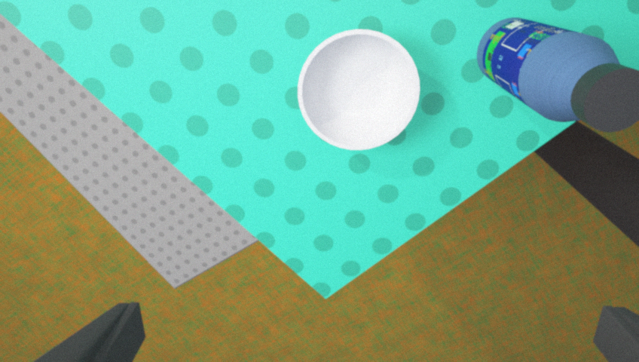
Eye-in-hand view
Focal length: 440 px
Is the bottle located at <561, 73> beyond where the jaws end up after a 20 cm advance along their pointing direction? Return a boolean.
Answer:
False
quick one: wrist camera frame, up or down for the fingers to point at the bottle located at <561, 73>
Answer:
up
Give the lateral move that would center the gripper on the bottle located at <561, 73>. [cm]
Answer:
11 right
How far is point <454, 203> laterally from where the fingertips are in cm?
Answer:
10 right
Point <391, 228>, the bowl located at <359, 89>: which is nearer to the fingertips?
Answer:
bowl located at <359, 89>
